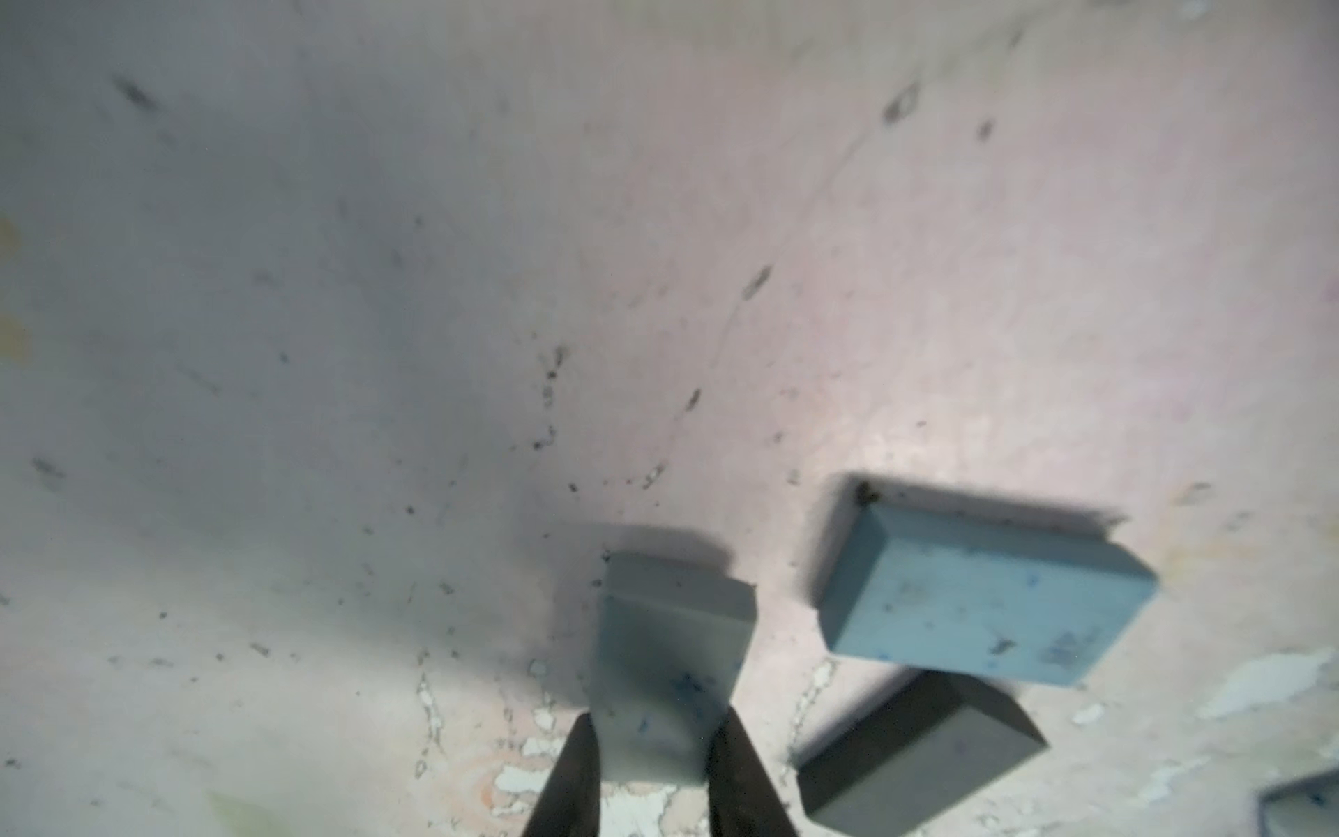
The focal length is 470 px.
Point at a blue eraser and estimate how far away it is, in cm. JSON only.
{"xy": [950, 594], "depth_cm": 7.4}
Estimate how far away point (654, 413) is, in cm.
6.8
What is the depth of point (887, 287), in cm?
5.9
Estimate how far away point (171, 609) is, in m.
0.09
